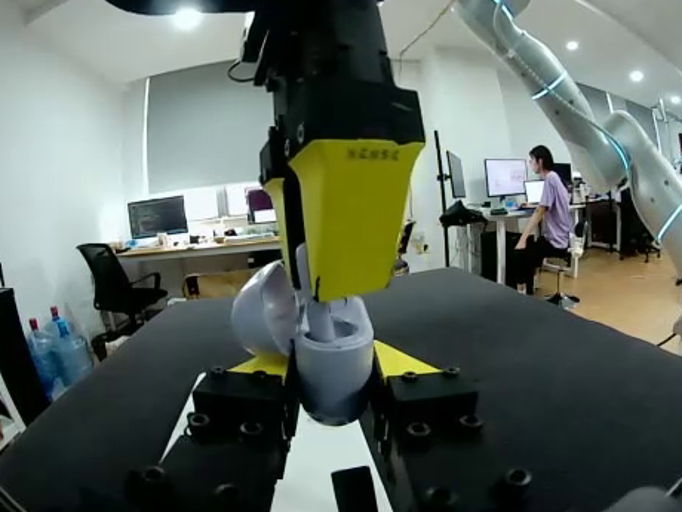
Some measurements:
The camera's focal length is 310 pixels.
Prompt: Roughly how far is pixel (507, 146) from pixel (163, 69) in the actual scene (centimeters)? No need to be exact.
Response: ~371 cm

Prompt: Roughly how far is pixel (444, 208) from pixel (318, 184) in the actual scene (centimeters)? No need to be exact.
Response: ~262 cm

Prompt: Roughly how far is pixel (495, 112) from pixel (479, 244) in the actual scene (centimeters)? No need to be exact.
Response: ~149 cm

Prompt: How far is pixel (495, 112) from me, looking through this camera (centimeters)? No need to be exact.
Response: ~280 cm

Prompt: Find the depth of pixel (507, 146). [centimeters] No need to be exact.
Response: ~287 cm

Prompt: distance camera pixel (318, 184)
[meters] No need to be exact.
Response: ~0.06 m

